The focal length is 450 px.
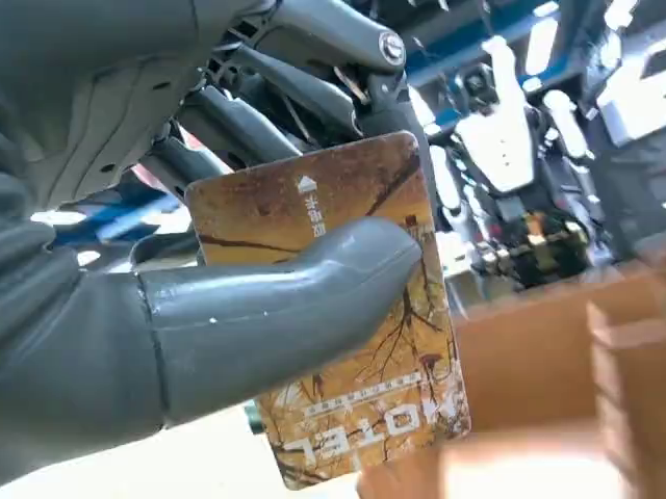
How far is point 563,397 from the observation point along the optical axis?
0.218 m

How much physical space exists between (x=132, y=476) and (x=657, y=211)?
1.494 meters

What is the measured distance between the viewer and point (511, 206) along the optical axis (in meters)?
2.196

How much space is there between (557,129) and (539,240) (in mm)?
557

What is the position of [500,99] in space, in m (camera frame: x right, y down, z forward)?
(0.836, -0.753, 2.168)

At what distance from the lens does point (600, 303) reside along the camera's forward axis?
20.5 cm

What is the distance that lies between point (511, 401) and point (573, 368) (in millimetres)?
37

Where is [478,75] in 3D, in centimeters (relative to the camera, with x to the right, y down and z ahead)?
(77.4, -92.7, 231.8)

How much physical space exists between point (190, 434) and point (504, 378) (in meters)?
0.497

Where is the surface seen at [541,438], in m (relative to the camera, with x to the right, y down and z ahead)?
(0.108, 0.098, 0.220)

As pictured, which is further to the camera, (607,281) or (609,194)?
(609,194)

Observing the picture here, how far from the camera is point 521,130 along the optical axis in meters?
2.102

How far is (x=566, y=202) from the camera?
6.952ft

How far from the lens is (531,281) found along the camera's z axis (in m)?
2.237

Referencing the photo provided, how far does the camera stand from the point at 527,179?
6.830ft

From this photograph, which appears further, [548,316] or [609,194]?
[609,194]

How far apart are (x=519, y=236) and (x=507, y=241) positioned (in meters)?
0.069

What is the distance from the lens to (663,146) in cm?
127.2

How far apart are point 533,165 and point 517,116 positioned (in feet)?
0.844

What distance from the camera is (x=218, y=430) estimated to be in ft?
2.093
